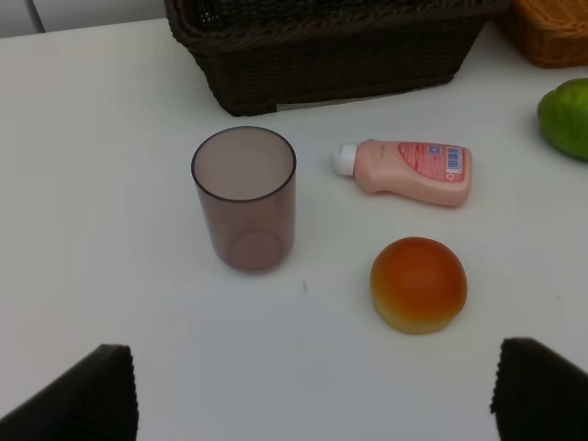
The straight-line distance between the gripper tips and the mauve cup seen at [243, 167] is 27.9cm.
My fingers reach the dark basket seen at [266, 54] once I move 2.8cm left, 2.3cm up and 38.0cm forward.
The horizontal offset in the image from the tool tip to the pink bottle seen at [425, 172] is 10.1cm right.
